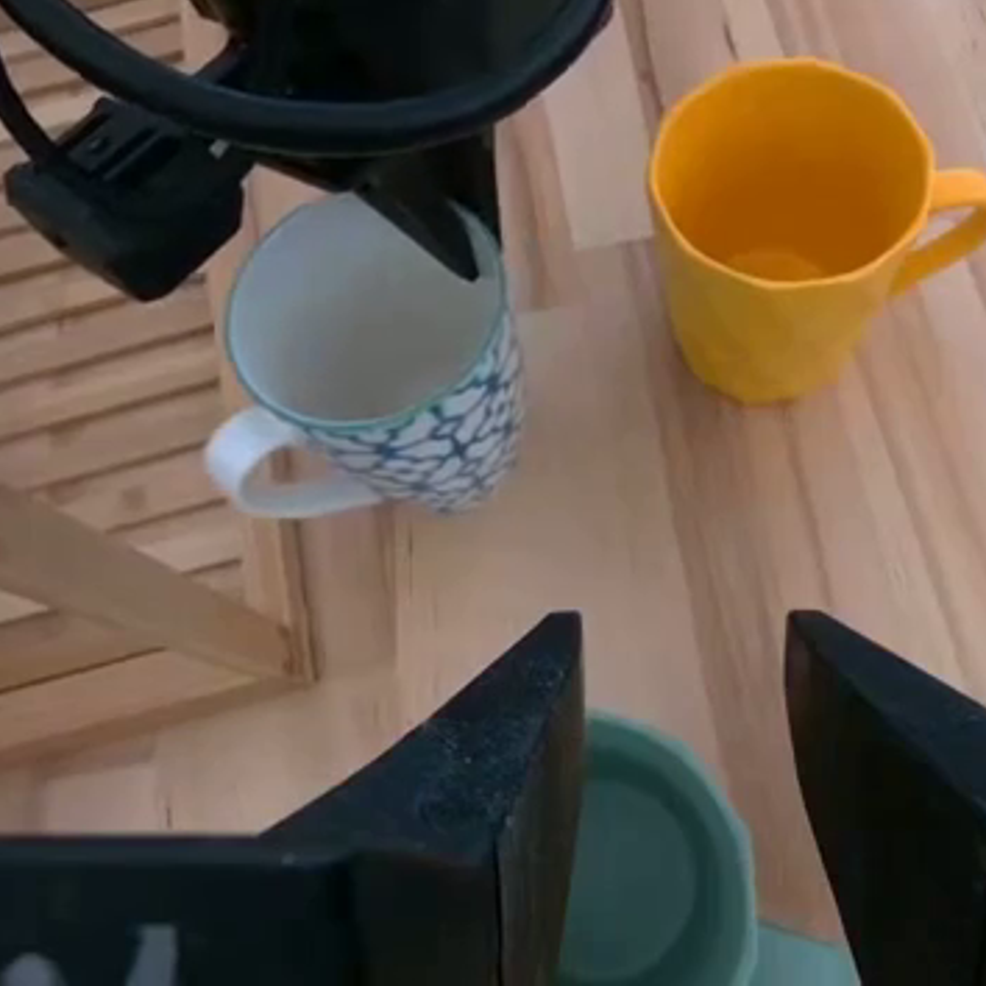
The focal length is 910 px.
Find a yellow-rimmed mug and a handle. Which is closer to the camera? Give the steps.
Yellow-rimmed mug: pixel (797, 182), depth ~ 33.6 cm
Handle: pixel (254, 438), depth ~ 26.1 cm
Comparison: 26.1 < 33.6
Closer: handle
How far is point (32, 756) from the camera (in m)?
0.322
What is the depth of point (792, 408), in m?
0.358
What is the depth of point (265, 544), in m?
0.338
